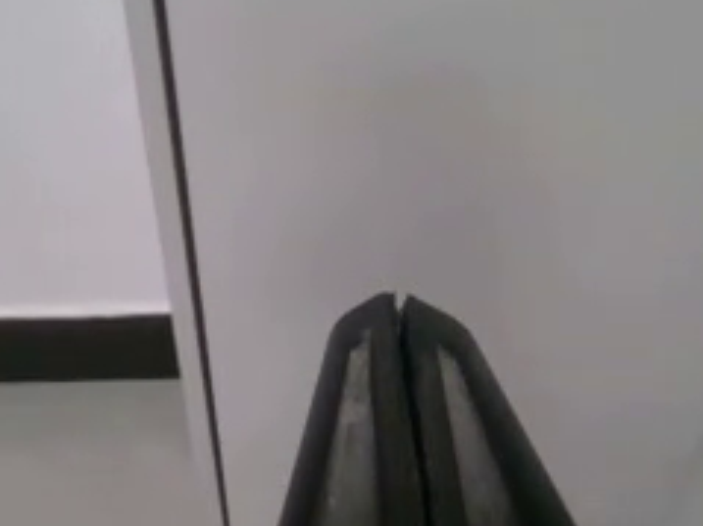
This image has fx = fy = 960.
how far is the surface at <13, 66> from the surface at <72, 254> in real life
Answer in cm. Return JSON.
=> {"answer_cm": 12.1}
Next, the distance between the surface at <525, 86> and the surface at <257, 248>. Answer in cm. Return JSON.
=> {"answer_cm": 9.3}
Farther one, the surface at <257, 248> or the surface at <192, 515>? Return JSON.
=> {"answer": "surface at <192, 515>"}
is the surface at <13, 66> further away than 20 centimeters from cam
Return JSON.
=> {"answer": true}
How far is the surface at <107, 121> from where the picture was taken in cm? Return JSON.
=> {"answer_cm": 52.0}
